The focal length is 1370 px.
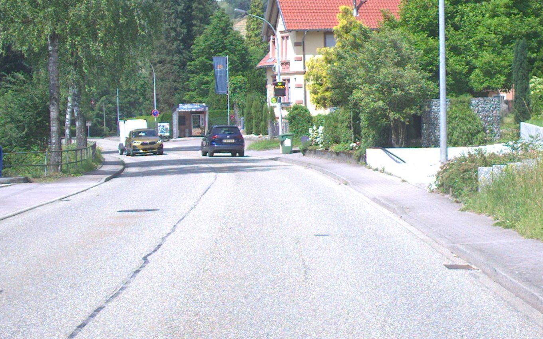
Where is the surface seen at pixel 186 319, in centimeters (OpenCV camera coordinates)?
(-68, 119, 1099)

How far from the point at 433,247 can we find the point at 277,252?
2056mm

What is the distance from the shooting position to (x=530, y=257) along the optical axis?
1472cm

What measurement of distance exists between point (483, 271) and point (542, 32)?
4152cm

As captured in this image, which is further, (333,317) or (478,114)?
(478,114)

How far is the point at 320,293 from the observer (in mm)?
12627

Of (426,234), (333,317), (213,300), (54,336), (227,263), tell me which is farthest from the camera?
(426,234)

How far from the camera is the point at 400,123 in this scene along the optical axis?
47395 mm

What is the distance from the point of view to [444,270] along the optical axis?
14543 millimetres

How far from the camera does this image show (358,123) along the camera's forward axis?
55378 millimetres

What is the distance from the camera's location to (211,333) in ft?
33.6

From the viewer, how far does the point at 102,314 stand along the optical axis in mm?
11343

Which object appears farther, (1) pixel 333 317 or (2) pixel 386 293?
(2) pixel 386 293

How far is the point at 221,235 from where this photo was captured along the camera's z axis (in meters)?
19.5

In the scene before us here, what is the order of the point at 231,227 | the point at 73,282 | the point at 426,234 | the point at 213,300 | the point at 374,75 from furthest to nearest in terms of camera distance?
1. the point at 374,75
2. the point at 231,227
3. the point at 426,234
4. the point at 73,282
5. the point at 213,300

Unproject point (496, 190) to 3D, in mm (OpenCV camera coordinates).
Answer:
(3896, 369, 23693)

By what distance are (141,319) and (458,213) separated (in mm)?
12682

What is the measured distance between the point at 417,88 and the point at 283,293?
3395 cm

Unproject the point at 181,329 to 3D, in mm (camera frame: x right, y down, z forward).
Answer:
(-685, 1214, 10513)

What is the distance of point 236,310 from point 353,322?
1.20 meters

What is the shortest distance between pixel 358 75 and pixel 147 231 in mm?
31169

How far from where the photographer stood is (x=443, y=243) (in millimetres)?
18044

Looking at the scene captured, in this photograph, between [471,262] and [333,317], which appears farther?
[471,262]
